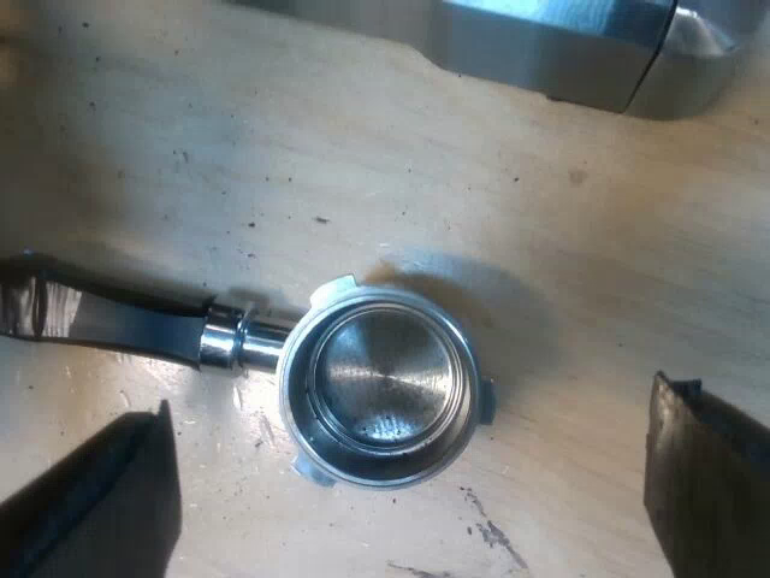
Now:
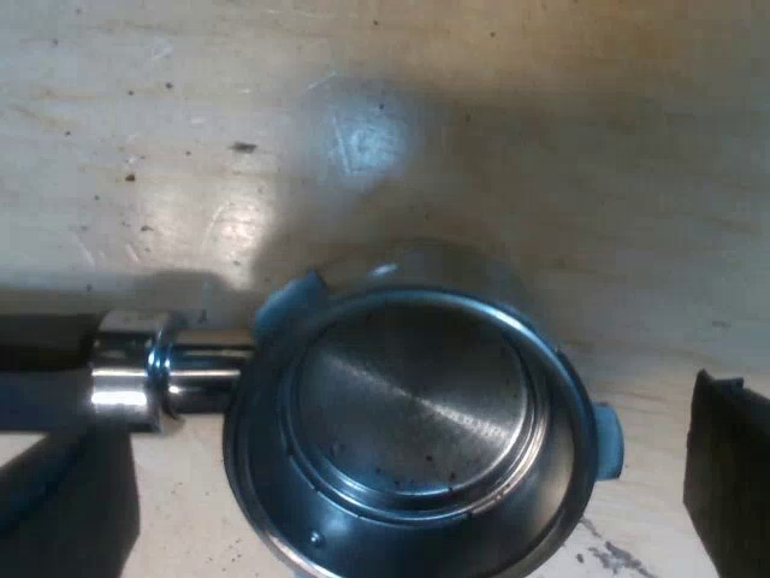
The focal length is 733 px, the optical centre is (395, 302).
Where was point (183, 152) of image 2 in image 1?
[287, 216]
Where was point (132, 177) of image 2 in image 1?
[253, 224]
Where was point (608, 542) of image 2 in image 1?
[489, 521]
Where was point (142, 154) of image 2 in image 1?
[263, 213]
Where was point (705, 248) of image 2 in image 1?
[569, 329]
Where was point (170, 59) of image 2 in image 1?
[294, 166]
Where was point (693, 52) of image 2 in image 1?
[572, 218]
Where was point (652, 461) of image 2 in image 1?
[525, 465]
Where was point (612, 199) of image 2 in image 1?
[521, 290]
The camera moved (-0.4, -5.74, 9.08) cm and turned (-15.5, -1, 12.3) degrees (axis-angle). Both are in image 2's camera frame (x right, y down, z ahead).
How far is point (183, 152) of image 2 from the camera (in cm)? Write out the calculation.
In image 1: (287, 216)
Lens distortion: small
With the camera's turn undone = (287, 216) rotated by (15.5, 1, -12.3) degrees = (254, 31)
Shift in y = 31 - 152 = -121 px
Pixels from centre = 31 - 302 = -271 px
Depth = (focal length * move down - pixels from centre * move ahead) / shift = (733 * (-5.74) - (-271) * 9.08) / (-121) = (-4207.42 - (-2460.68)) / (-121) = -1746.74 / (-121) = 14.4 cm
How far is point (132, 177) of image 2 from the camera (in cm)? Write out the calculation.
In image 1: (253, 224)
Lens distortion: small
With the camera's turn undone = (253, 224) rotated by (15.5, 1, -12.3) degrees = (222, 48)
Shift in y = 48 - 177 = -129 px
Pixels from centre = 48 - 302 = -254 px
Depth = (focal length * move down - pixels from centre * move ahead) / shift = (733 * (-5.74) - (-254) * 9.08) / (-129) = (-4207.42 - (-2306.32)) / (-129) = -1901.1 / (-129) = 14.7 cm
